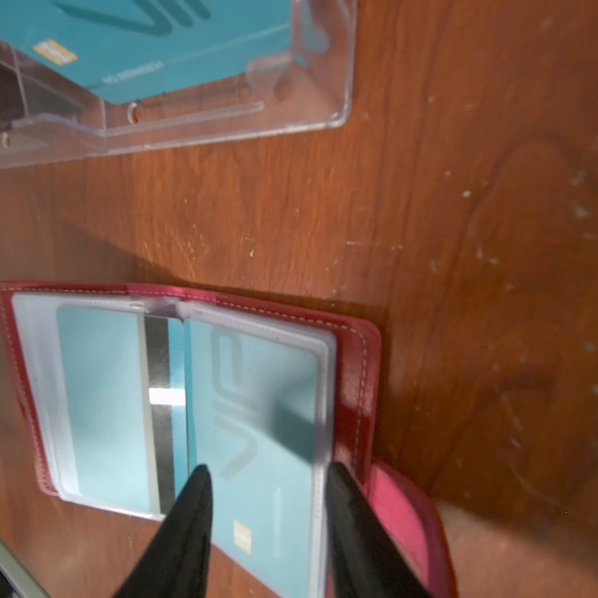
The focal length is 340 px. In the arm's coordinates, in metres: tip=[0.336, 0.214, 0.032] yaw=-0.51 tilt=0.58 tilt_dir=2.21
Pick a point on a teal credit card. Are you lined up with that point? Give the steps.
Teal credit card: at (253, 378)
Spot straight below the gripper: (288, 451)
Offset right in the picture ≈ -0.013 m
Offset up in the picture ≈ 0.020 m
Picture right, in the arm's axes = (cos(yaw), sin(yaw)) = (cos(-0.51), sin(-0.51)) = (0.873, -0.488)
Picture up, in the arm's axes = (-sin(yaw), cos(yaw)) = (0.488, 0.873)
Move = offset right * picture right + offset up * picture up = -0.013 * (0.873, -0.488) + 0.020 * (0.488, 0.873) = (-0.002, 0.024) m
New position = tip + move = (0.336, 0.214) + (-0.002, 0.024) = (0.334, 0.238) m
Length of the move = sqrt((-0.002)^2 + 0.024^2) = 0.024 m
Lined up (within 0.02 m)? 0.024 >= 0.02, so no
